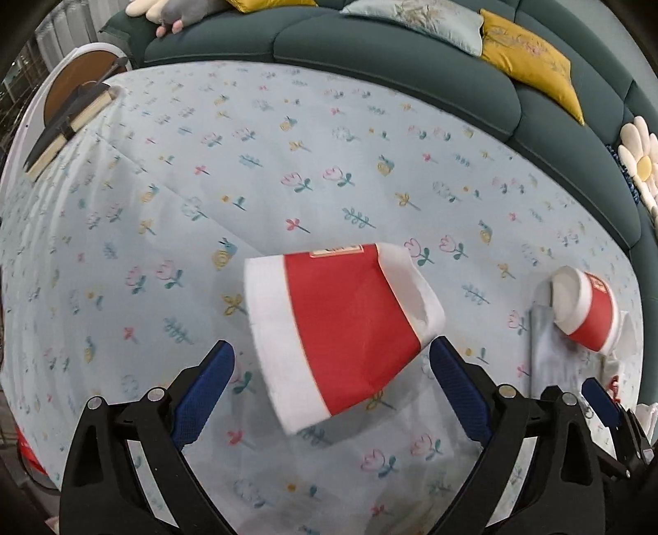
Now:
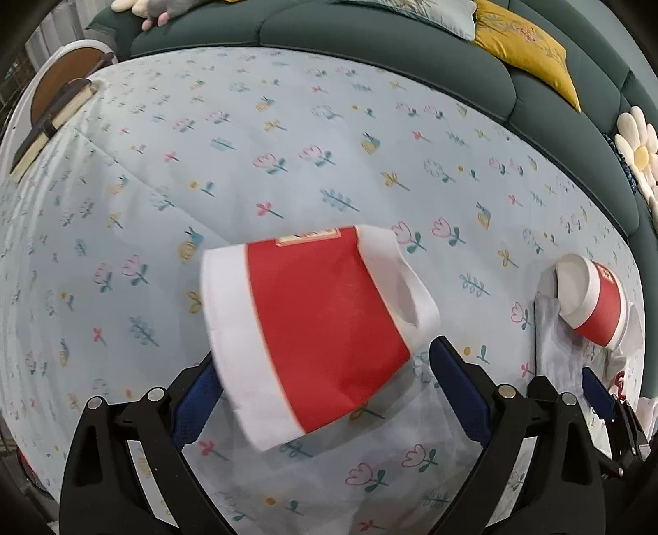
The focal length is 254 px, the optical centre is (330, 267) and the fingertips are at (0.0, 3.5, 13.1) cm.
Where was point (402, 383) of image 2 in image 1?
[411, 378]
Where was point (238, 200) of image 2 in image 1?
[268, 215]
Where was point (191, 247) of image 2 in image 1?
[226, 256]
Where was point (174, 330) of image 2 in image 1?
[208, 330]
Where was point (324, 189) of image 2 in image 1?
[346, 208]
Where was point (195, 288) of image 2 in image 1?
[231, 293]
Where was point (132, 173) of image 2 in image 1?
[161, 182]
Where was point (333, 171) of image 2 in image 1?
[353, 191]
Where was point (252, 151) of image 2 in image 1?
[279, 170]
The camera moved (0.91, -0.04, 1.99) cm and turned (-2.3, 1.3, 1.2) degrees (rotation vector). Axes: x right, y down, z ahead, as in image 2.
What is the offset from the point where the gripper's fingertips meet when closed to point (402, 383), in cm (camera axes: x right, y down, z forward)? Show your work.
In image 1: (411, 378)
Lens distortion: noticeable, but triangulation still works here
With the camera's turn undone = (411, 378) rotated by (2.3, -1.3, -1.2) degrees = (406, 364)
Parallax in y = 364 - 383 = -19 px
Pixels from centre = 364 - 267 = 97 px
Depth = (focal length · move down - pixels from centre · move ahead) / parallax = (254 · (-0.04) - 97 · 1.99) / (-19) = (-10.16 - 193.03) / (-19) = -203.19 / (-19) = 10.7 cm
Right of the camera ≈ 3.4 cm
Down from the camera ≈ 5.5 cm
Offset = (right, down, depth) - fingertips = (3.4, 5.5, 10.7) - (0.0, 3.5, 13.1) = (3.4, 2.0, -2.4) cm
Between the fingers? maybe
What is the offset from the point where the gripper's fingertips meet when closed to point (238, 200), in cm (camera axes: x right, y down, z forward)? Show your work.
In image 1: (268, 215)
Lens distortion: too large to triangulate
Depth by eye ≈ 14.0 cm
Right of the camera ≈ -5.4 cm
Down from the camera ≈ -4.0 cm
Offset = (right, down, depth) - fingertips = (-5.4, -4.0, 14.0) - (0.0, 3.5, 13.1) = (-5.4, -7.5, 0.9) cm
Between the fingers? no
